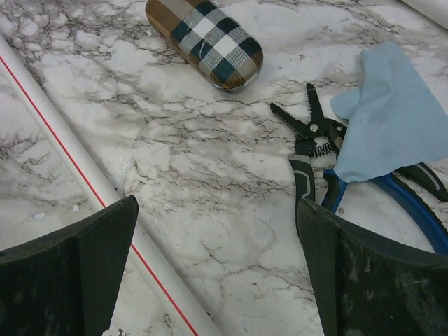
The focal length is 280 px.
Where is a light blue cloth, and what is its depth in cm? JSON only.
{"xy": [397, 129], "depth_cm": 25.4}
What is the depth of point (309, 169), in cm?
25.1
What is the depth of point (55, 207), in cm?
29.1
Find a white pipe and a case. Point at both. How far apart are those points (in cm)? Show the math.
White pipe: pixel (184, 309), depth ≈ 22.1 cm
Case: pixel (208, 38), depth ≈ 27.3 cm
Gap in the image plane ≈ 24.5 cm
Depth gap = 27.3 - 22.1 = 5.2 cm
Total distance = sqrt(gap in the image plane^2 + depth gap^2) = sqrt(24.5^2 + 5.2^2) = 25.0 cm
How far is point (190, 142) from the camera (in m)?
0.29
